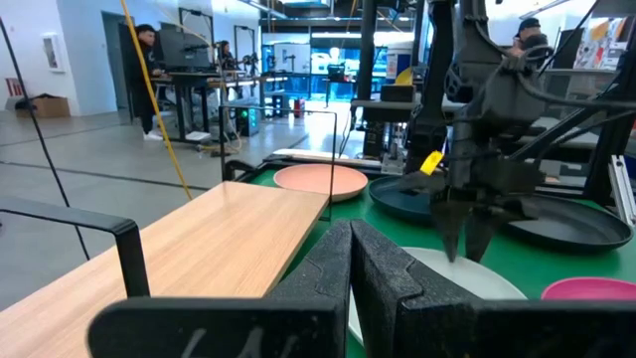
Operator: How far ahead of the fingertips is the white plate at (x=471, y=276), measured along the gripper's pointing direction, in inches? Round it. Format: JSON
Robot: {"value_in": 9}
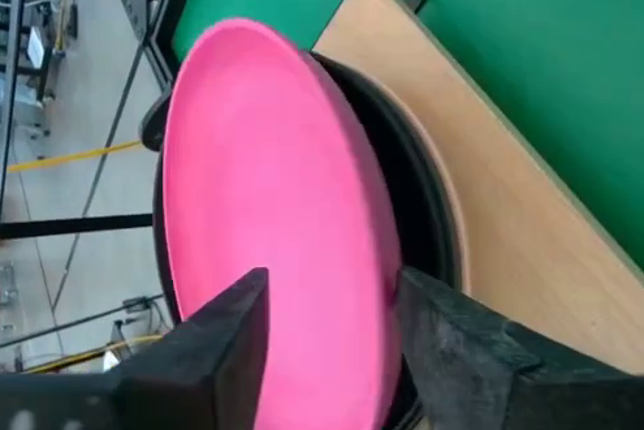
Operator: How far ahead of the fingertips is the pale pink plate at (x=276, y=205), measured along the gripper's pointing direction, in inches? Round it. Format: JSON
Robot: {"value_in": 3}
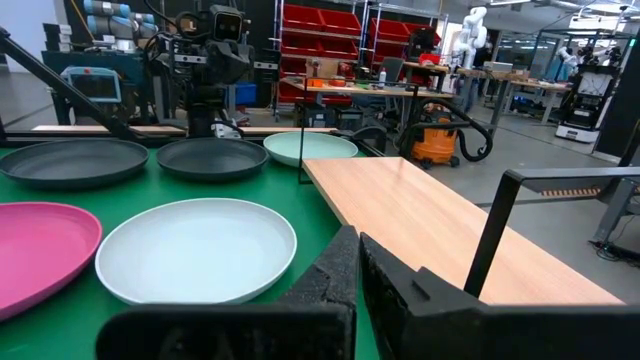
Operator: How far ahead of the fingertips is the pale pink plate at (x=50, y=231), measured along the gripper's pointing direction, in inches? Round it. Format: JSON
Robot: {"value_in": 8}
